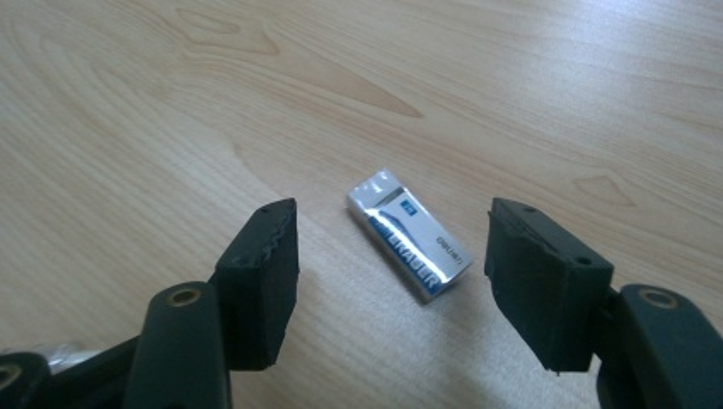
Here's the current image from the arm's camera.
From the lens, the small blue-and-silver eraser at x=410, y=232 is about 4.6 in away.
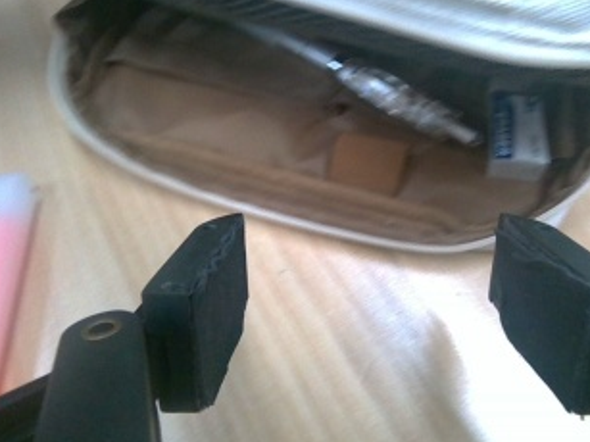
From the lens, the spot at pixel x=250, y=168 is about 6.5 in away.
